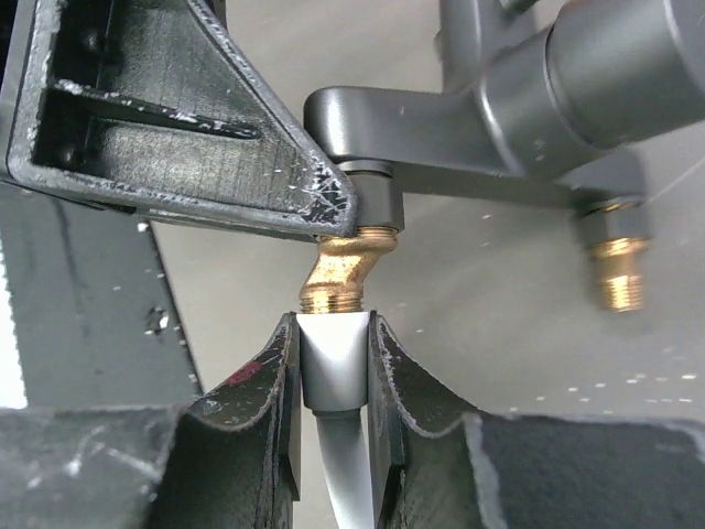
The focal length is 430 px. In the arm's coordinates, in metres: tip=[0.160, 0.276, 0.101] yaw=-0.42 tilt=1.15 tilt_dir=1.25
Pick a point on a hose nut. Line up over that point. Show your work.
Hose nut: pixel (333, 376)
Where the gripper would land: (341, 326)
Gap right in the picture: about 0.003 m
Gap up in the picture: about -0.016 m
Picture right, in the arm's axes = (cos(yaw), sin(yaw)) = (cos(-0.42), sin(-0.42)) = (0.913, -0.408)
Picture up, in the arm's axes = (-sin(yaw), cos(yaw)) = (0.408, 0.913)
Move = gap right * picture right + gap up * picture up = 0.003 * (0.913, -0.408) + (-0.016) * (0.408, 0.913) = (-0.004, -0.016) m
Goal = tip + move = (0.160, 0.276) + (-0.004, -0.016) = (0.156, 0.260) m
Length of the move = sqrt((-0.004)^2 + (-0.016)^2) = 0.016 m
Lined up before moving (within 0.02 m)? 0.016 < 0.02, so yes
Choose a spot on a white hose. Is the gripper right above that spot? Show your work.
White hose: pixel (347, 474)
Where the gripper would land: (341, 326)
Gap right in the picture: about 0.004 m
Gap up in the picture: about -0.045 m
Picture right, in the arm's axes = (cos(yaw), sin(yaw)) = (cos(-0.42), sin(-0.42)) = (0.913, -0.408)
Picture up, in the arm's axes = (-sin(yaw), cos(yaw)) = (0.408, 0.913)
Move = gap right * picture right + gap up * picture up = 0.004 * (0.913, -0.408) + (-0.045) * (0.408, 0.913) = (-0.015, -0.043) m
Goal = tip + move = (0.160, 0.276) + (-0.015, -0.043) = (0.145, 0.233) m
Length of the move = sqrt((-0.015)^2 + (-0.043)^2) = 0.046 m
Lined up (within 0.02 m)? 0.046 >= 0.02, so no
